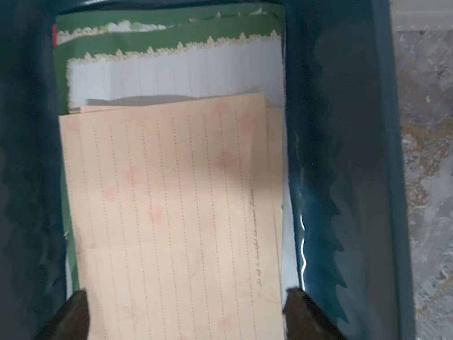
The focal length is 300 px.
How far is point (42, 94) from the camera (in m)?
0.165
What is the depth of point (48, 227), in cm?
16.1
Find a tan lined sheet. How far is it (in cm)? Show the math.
Location: (197, 322)
Endpoints: (78, 256), (275, 235)
Size in the image = sqrt((275 - 78)**2 + (256 - 235)**2) = 198 px
Actual size ~ 10.6 cm
Depth = focal length * actual size / size in the image = 300 * 10.6 / 198 = 16.1 cm
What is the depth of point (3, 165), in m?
0.140
